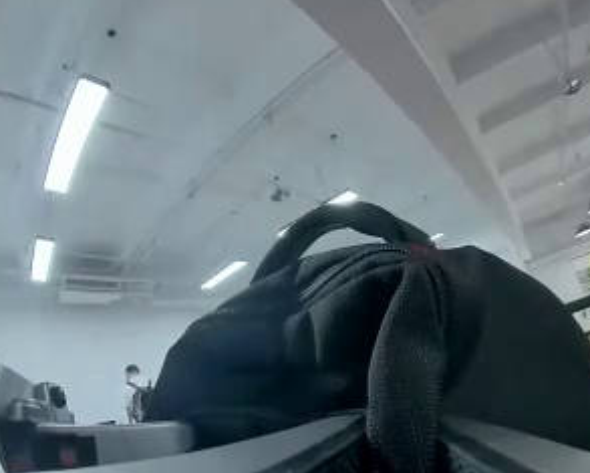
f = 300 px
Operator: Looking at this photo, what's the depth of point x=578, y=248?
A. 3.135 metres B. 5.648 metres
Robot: B
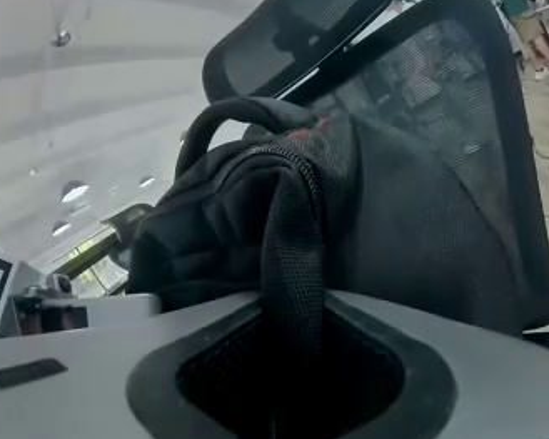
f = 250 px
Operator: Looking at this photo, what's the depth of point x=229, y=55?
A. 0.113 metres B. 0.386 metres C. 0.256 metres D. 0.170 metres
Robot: B
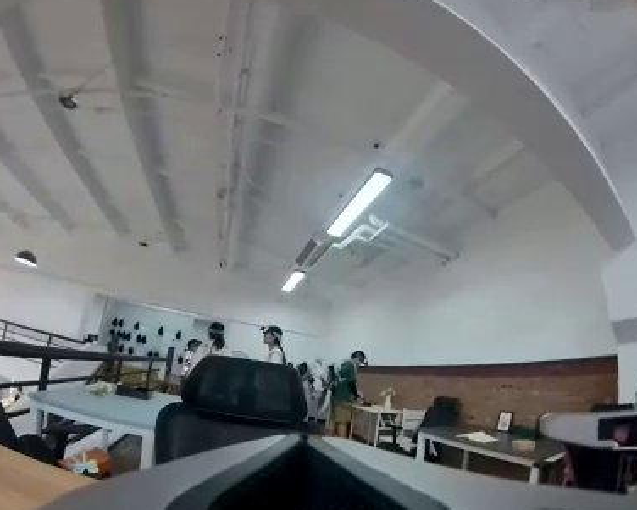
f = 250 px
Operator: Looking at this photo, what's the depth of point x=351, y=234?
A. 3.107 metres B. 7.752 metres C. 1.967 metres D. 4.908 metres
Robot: A
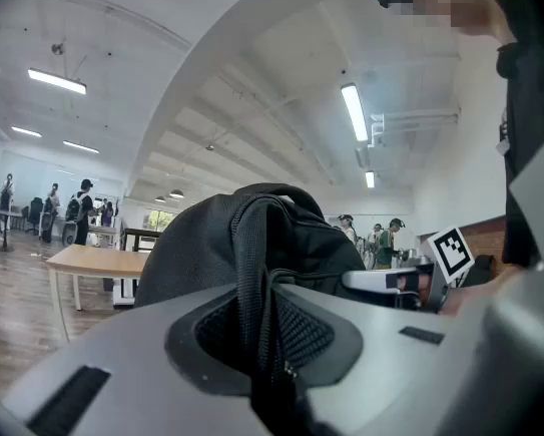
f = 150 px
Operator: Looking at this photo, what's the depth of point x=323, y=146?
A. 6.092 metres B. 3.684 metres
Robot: B
